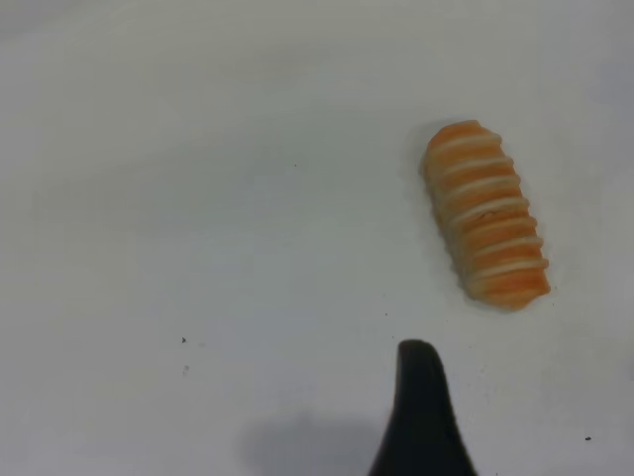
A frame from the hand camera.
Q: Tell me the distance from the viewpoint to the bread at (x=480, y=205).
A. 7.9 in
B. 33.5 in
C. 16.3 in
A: C
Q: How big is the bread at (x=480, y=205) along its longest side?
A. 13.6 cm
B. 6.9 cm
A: A
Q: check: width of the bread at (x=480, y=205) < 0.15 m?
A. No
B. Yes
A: B
